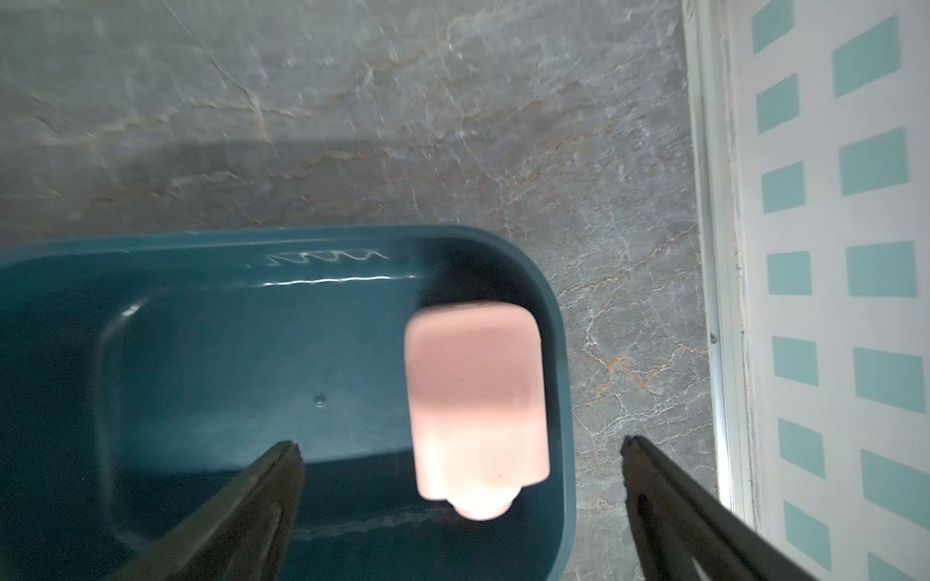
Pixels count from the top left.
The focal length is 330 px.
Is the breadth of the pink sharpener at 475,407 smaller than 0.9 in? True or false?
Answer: false
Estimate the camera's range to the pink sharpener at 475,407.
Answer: Approximately 0.122 m.
